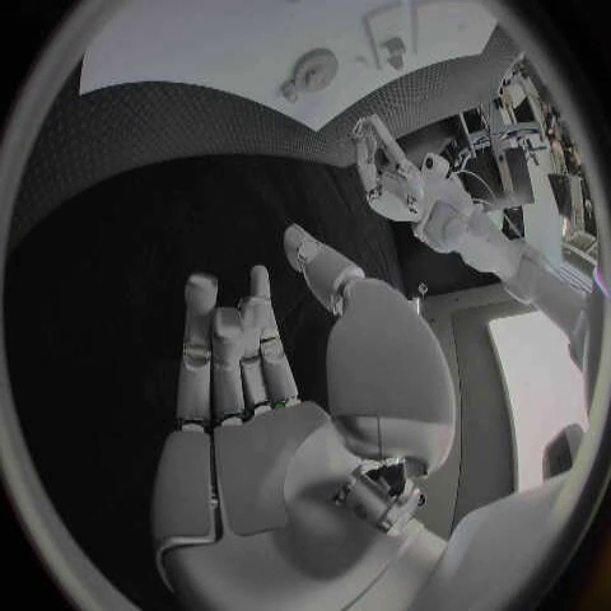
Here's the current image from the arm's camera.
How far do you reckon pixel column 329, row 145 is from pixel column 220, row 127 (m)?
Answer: 0.343
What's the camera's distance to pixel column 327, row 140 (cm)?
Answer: 37.8
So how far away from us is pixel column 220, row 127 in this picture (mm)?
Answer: 180
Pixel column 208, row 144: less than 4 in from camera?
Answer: no
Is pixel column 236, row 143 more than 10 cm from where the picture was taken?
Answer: yes
